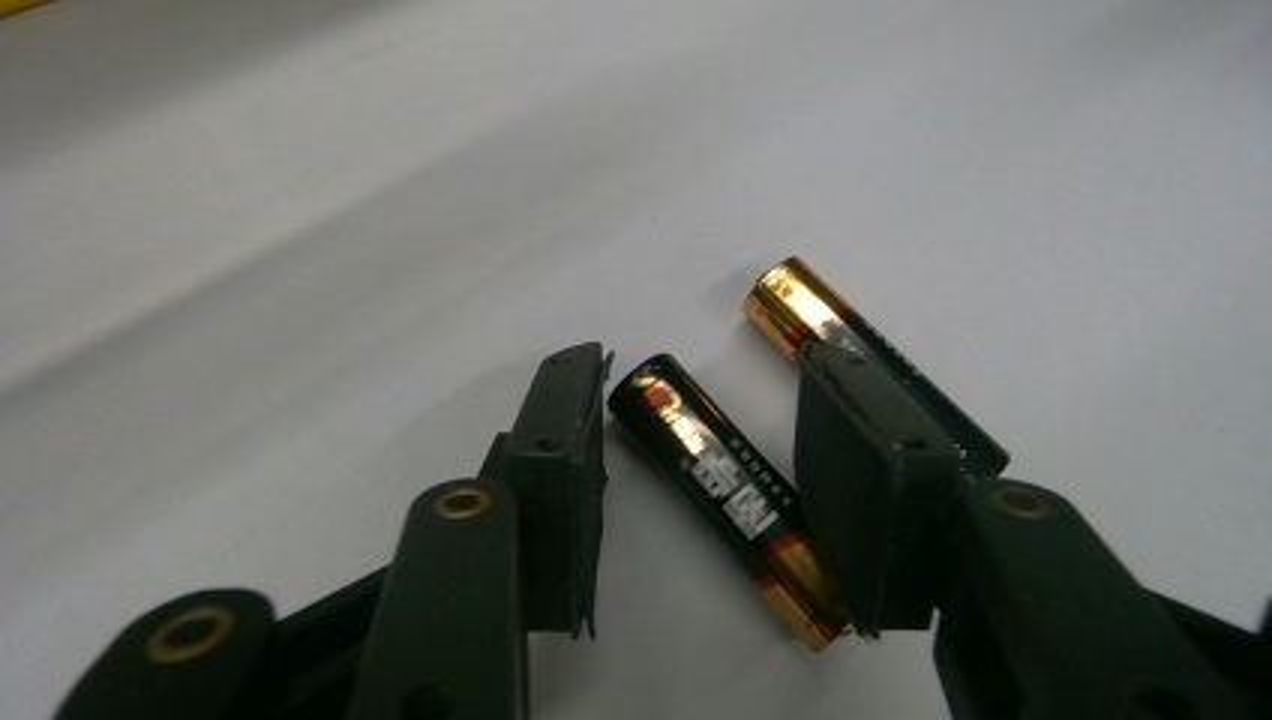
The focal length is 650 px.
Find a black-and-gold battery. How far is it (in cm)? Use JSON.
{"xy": [730, 493], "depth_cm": 10.2}
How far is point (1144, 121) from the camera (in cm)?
15.1
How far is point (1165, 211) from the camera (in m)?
0.140
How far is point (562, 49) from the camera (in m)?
0.152
